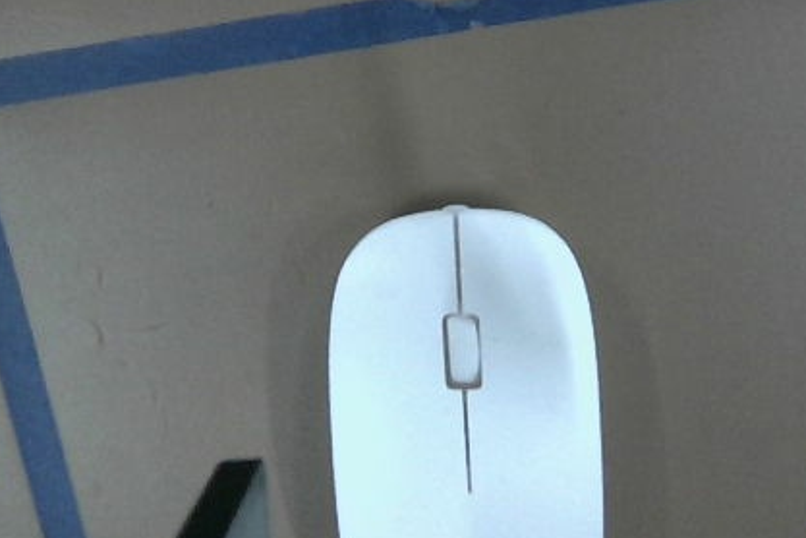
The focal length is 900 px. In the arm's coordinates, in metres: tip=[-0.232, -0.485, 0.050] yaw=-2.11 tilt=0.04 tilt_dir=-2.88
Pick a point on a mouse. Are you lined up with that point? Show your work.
Mouse: at (460, 353)
Where the gripper would land: (523, 414)
Error right in the image ≈ -0.013 m
Error up in the image ≈ 0.013 m
Image right, in the arm's axes = (cos(yaw), sin(yaw)) = (cos(-2.11), sin(-2.11)) = (-0.513, -0.858)
Image up, in the arm's axes = (-sin(yaw), cos(yaw)) = (0.858, -0.513)
Move = error right × image right + error up × image up = -0.013 × (-0.513, -0.858) + 0.013 × (0.858, -0.513) = (0.018, 0.004) m
Target = tip + move = (-0.232, -0.485) + (0.018, 0.004) = (-0.214, -0.481) m
Length of the move = √(0.018² + 0.004²) = 0.018 m
Lined up (within 0.02 m)? 0.018 < 0.02, so yes
